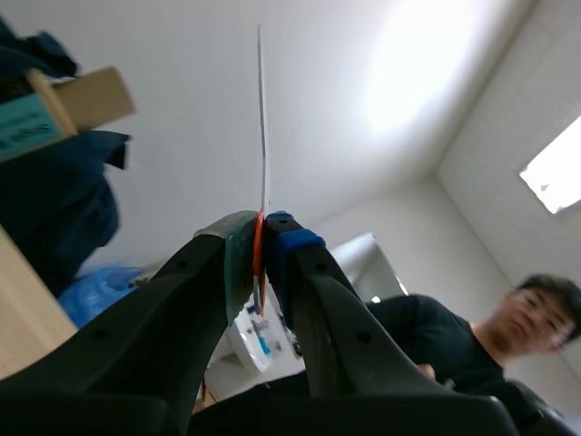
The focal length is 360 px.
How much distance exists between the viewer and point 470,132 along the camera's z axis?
211.5cm

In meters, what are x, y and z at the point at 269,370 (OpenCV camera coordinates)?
(-0.184, 1.051, 2.412)

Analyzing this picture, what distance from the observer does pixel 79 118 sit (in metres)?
0.538

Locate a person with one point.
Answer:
(453,354)

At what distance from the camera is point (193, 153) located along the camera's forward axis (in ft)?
4.617

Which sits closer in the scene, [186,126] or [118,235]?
[186,126]

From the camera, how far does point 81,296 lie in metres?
1.651

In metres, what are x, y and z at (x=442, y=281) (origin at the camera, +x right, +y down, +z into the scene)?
(1.036, 0.462, 2.504)

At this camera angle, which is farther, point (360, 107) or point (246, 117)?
point (360, 107)

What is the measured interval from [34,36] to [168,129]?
72.7cm

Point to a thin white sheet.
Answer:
(263,127)

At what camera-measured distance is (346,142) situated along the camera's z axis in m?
1.801

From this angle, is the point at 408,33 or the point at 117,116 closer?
the point at 117,116

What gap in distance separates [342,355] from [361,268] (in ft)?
9.632

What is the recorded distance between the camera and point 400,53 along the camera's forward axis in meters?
1.397

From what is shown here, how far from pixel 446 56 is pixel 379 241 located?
138.1 cm

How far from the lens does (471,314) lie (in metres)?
2.428

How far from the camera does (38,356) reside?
16.49 inches

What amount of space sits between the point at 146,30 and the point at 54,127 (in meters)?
0.558
